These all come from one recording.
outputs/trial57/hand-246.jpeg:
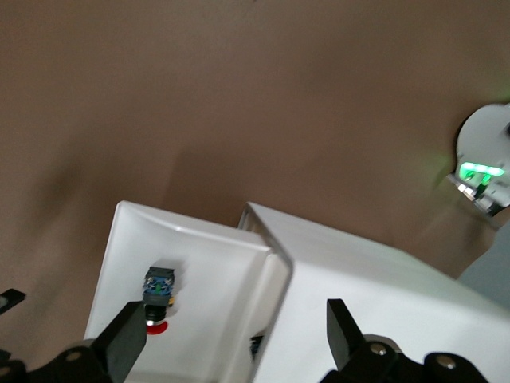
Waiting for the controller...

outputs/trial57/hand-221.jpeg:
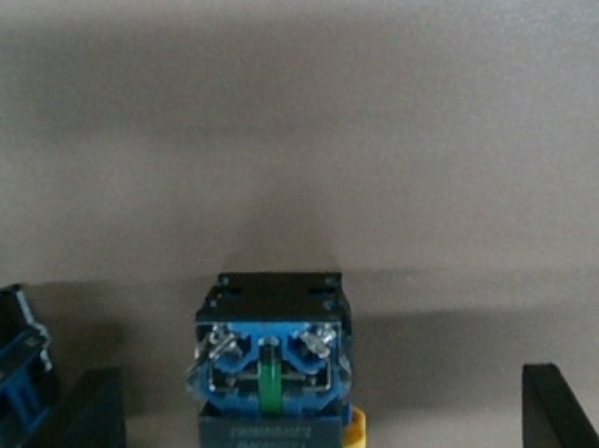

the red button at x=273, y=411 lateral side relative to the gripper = Left.
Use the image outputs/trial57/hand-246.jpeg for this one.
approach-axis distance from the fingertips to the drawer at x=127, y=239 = 8.4 in.
